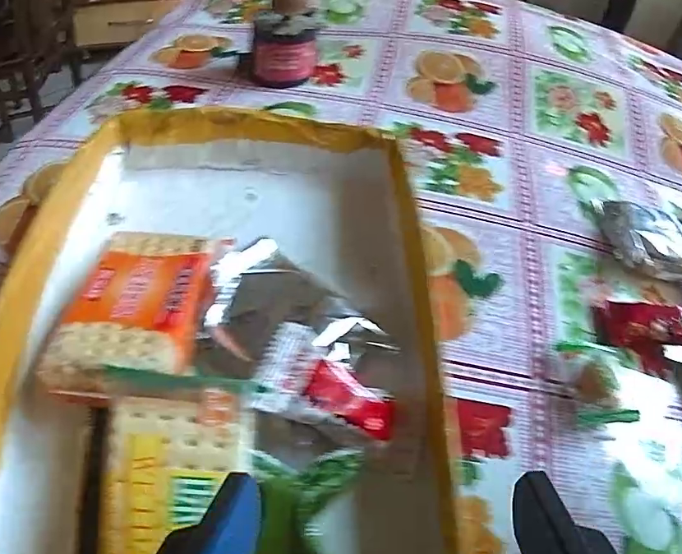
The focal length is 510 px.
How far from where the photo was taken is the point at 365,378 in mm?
218

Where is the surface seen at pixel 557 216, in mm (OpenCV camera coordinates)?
(147, -45, 324)

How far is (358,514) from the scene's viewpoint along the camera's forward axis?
18.1cm

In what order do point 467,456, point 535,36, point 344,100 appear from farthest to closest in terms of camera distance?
point 535,36, point 344,100, point 467,456

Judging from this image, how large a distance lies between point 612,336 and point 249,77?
35.5cm

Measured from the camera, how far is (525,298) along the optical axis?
27.0cm

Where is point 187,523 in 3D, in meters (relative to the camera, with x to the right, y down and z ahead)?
(-0.049, 0.073, 0.137)

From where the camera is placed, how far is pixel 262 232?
11.22 inches

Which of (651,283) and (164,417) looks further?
(651,283)

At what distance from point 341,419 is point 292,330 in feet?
0.132

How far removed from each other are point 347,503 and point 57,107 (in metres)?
0.394

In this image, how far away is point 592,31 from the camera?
0.507 metres

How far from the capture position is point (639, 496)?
0.193 meters

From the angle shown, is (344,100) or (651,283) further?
(344,100)

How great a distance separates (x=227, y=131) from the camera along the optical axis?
30.5 cm

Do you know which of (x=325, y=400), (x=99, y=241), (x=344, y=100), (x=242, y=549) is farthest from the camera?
(x=344, y=100)

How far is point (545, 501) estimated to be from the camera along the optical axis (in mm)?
91

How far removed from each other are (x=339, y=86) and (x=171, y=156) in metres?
0.177

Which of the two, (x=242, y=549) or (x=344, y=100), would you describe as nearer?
(x=242, y=549)

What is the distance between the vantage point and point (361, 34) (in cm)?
47.1

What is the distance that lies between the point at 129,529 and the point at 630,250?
30.7 cm

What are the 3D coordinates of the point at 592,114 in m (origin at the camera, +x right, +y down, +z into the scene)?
(0.227, -0.160, 0.415)

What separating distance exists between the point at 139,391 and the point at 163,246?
0.330ft
